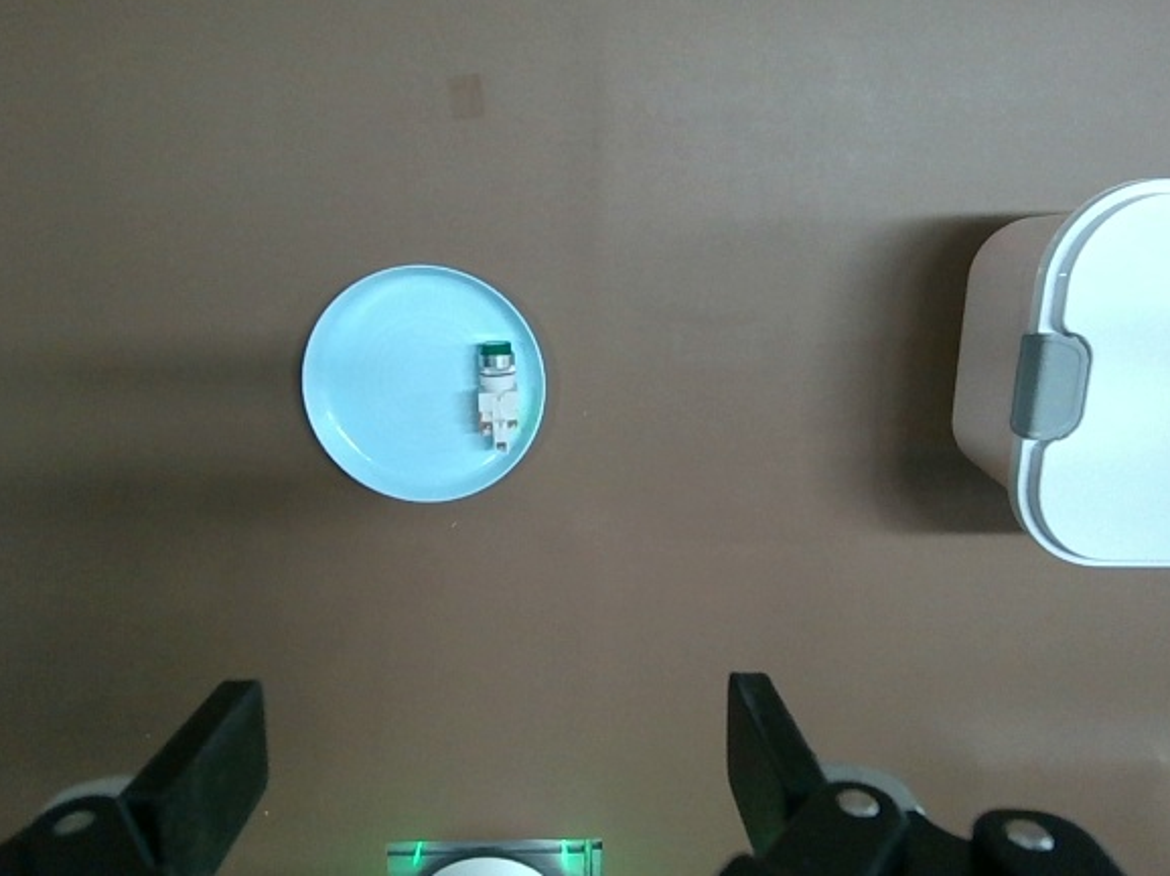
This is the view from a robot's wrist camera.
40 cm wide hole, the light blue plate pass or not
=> yes
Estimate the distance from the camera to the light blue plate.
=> 60.9 cm
